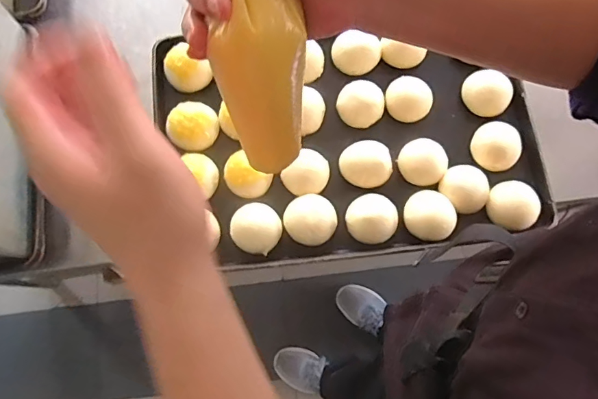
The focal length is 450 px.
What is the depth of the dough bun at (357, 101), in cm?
72.8
